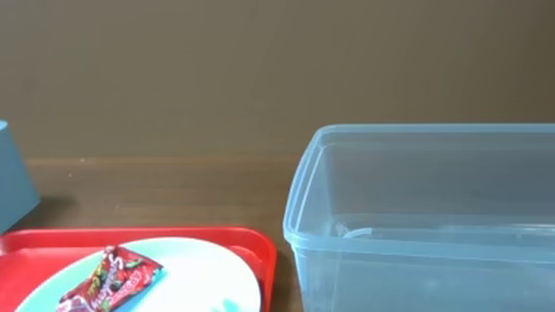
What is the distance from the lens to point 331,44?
0.576 meters

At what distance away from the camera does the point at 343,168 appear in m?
0.432

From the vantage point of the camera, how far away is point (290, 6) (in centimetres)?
56.4

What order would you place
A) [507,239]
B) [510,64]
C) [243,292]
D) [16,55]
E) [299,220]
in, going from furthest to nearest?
1. [16,55]
2. [510,64]
3. [507,239]
4. [243,292]
5. [299,220]

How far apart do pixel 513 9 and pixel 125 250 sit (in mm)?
478

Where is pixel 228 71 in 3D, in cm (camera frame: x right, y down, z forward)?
(-6.1, -10.7, 60.7)

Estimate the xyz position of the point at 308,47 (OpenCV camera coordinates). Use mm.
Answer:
(38, -130, 580)

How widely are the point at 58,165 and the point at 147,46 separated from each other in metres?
0.217

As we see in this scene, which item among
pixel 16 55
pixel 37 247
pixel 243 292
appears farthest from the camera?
pixel 16 55

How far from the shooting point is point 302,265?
0.926 ft

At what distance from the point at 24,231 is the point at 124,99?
23.2cm

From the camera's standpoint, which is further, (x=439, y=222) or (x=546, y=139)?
(x=439, y=222)

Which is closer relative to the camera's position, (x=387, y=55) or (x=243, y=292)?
(x=243, y=292)

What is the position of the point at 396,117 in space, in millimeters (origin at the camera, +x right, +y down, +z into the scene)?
(151, -49, 602)

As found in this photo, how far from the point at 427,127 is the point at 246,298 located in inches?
8.15

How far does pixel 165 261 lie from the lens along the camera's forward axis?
41.7 cm

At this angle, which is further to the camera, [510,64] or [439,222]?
[510,64]

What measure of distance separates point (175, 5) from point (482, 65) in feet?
1.218

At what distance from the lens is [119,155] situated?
26.86 inches

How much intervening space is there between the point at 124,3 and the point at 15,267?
12.99 inches

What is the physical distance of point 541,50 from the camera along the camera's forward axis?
1.775ft

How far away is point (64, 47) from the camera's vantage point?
2.055 ft

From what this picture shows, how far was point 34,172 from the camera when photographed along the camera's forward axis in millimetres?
654
